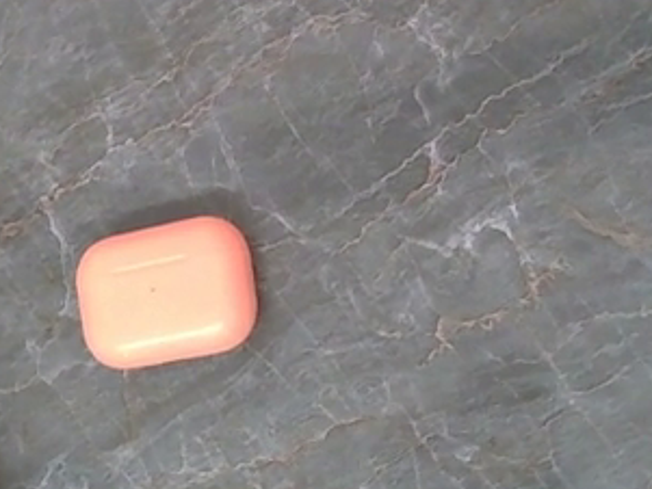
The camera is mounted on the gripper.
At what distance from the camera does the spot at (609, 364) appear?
Its depth is about 0.257 metres.
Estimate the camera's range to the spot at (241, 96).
About 0.295 metres from the camera.
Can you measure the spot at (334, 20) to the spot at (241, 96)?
My estimate is 0.041 metres.
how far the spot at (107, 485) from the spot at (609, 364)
They're about 0.166 metres apart.
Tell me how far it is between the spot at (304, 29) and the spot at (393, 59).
Just about 0.034 metres.
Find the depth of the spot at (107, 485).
0.281 metres or so.
